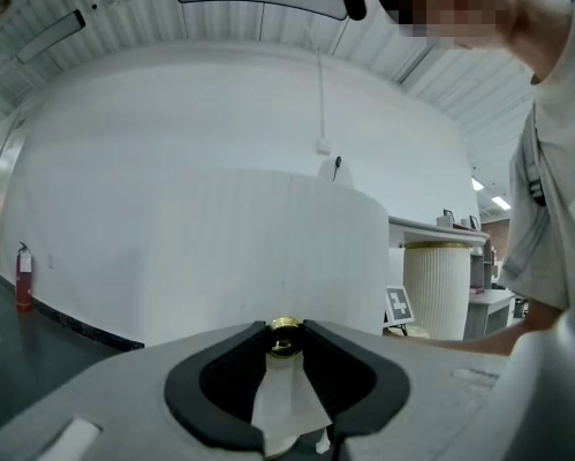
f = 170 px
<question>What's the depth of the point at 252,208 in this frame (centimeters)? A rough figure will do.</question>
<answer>Close to 13 centimeters.</answer>
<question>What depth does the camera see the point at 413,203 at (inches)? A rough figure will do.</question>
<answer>Maybe 45 inches.</answer>
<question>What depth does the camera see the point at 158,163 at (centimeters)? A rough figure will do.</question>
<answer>Roughly 84 centimeters from the viewpoint.</answer>
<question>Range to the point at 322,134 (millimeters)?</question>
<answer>It's about 1071 millimeters away.</answer>
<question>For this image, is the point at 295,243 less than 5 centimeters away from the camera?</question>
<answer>no</answer>
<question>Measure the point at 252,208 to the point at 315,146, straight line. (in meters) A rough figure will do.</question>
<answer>I'd say 1.07 meters.</answer>
